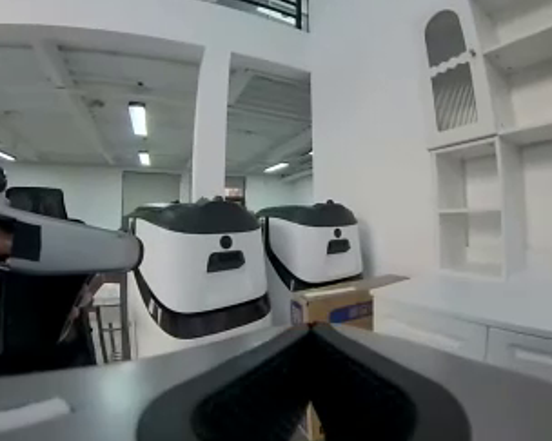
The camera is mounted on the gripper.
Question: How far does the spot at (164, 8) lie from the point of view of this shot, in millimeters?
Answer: 1677 mm

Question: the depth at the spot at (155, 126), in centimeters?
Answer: 404.7 cm

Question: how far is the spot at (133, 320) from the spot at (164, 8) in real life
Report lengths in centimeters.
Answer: 206.5 cm

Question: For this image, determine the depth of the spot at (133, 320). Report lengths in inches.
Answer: 41.5 in

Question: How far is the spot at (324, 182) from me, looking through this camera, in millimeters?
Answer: 2077 mm

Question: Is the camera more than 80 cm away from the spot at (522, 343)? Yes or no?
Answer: no

